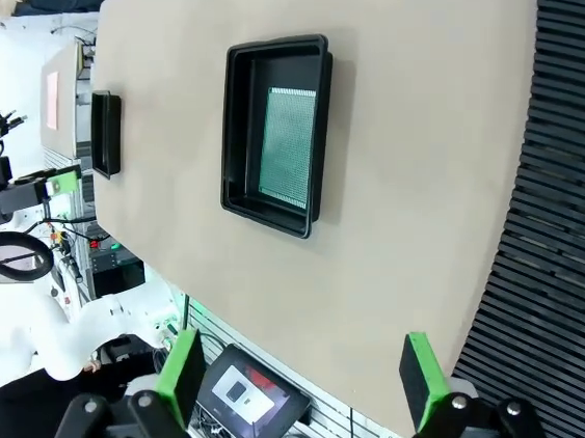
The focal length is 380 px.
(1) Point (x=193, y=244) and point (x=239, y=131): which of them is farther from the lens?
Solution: point (x=193, y=244)
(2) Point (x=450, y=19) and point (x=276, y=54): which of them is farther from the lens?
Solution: point (x=276, y=54)
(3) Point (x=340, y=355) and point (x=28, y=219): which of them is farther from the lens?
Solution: point (x=28, y=219)
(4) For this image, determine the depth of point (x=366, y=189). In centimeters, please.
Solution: approx. 33.1 cm
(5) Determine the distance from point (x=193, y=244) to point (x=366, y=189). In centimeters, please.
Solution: approx. 32.4 cm
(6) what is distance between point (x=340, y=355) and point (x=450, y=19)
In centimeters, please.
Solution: approx. 34.5 cm
